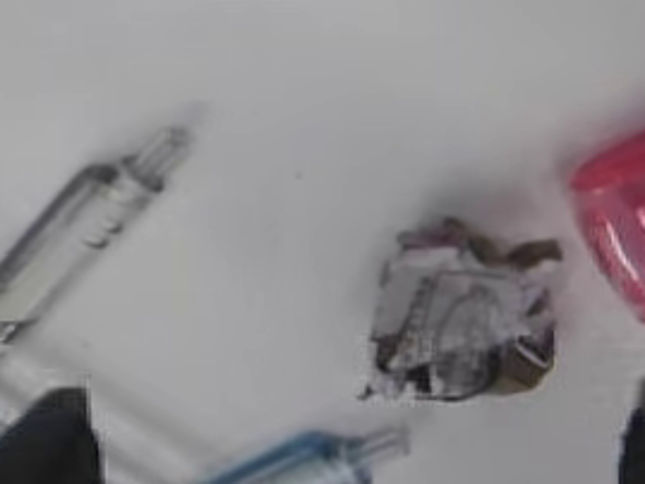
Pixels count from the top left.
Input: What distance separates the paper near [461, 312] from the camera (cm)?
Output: 23.4 cm
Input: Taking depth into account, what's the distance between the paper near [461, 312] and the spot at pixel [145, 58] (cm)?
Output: 8.8 cm
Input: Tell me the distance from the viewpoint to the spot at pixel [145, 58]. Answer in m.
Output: 0.255 m
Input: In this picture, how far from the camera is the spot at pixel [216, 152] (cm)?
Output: 25.8 cm
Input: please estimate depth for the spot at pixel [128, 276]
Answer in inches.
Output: 10.6 in
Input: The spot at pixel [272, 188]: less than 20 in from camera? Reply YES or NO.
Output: YES
